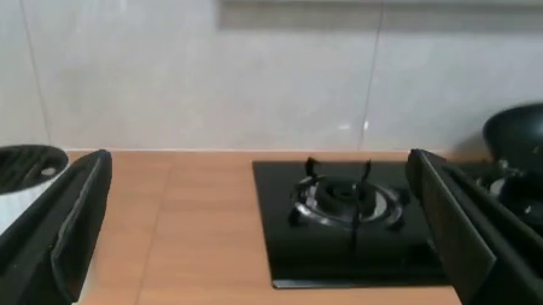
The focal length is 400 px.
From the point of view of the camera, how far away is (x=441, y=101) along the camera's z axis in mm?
1041

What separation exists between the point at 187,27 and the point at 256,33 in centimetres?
15.5

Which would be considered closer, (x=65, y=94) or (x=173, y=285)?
(x=173, y=285)

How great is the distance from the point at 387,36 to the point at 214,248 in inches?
25.03

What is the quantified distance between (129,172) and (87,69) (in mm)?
268

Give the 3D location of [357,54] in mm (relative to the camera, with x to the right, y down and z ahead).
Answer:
(197, -227, 956)

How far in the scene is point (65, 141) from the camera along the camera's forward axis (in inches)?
37.58

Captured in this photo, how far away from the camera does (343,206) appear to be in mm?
761

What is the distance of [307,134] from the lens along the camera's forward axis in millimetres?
1030

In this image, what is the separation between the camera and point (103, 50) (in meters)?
0.87

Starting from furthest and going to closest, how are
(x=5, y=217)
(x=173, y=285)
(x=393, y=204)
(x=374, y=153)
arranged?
(x=374, y=153)
(x=393, y=204)
(x=173, y=285)
(x=5, y=217)

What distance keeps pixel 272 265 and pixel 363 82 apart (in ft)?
1.82

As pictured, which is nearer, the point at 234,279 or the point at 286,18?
the point at 234,279

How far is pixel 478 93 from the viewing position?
1.04 meters

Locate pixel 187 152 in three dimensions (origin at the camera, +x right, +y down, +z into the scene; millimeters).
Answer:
(-215, 1, 982)

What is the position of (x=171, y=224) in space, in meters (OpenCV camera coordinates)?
(-0.181, 0.131, 0.692)

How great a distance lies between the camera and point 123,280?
0.56 meters

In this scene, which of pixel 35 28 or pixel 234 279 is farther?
pixel 35 28

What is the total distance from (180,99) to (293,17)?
0.32m

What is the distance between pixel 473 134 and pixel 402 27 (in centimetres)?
36.9

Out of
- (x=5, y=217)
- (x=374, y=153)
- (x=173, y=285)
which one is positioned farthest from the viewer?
(x=374, y=153)

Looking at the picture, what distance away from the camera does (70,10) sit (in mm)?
828

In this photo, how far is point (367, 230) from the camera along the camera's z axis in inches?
28.44
